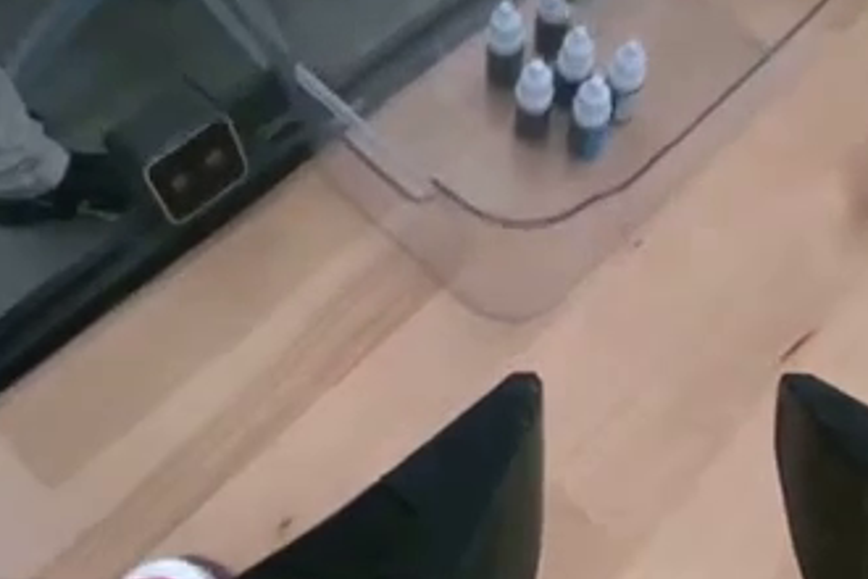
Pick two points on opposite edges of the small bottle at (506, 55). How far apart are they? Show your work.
Real size ~ 4.4 cm
Endpoints: (506, 1), (506, 88)
Apparent size = 88 - 1 = 87 px
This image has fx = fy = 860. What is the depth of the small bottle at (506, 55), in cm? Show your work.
Depth = focal length * real size / apparent size = 860 * 4.4 / 87 = 43.5 cm
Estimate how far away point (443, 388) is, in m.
0.37
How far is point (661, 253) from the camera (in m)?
0.41
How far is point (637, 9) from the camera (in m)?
0.48
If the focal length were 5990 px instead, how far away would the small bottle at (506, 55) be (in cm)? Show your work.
Depth = focal length * real size / apparent size = 5990 * 4.4 / 87 = 302.9 cm
